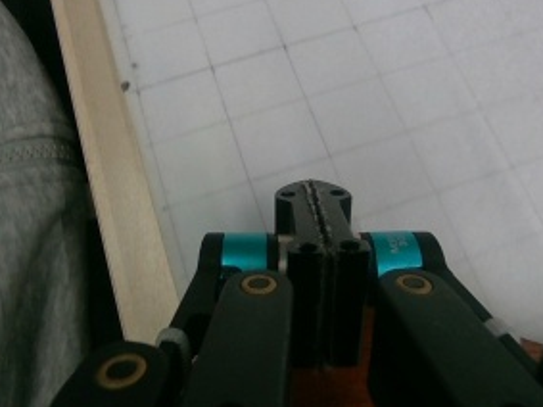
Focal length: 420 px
Q: From the camera, how far is pixel (367, 248)?
1) 118 millimeters
2) 70 millimeters
A: 2)
Q: Let me know the depth of pixel (98, 240).
1) 164 millimeters
2) 88 millimeters
A: 1)
Q: What's the depth to pixel (542, 79)?
1) 623 millimeters
2) 214 millimeters
3) 125 millimeters
4) 365 millimeters
A: 3)
Q: Does pixel (16, 156) or pixel (281, 164) sit farther from the camera?
1) pixel (281, 164)
2) pixel (16, 156)
A: 2)
Q: Depth estimate for pixel (233, 154), please.
1) 224 millimeters
2) 119 millimeters
A: 2)
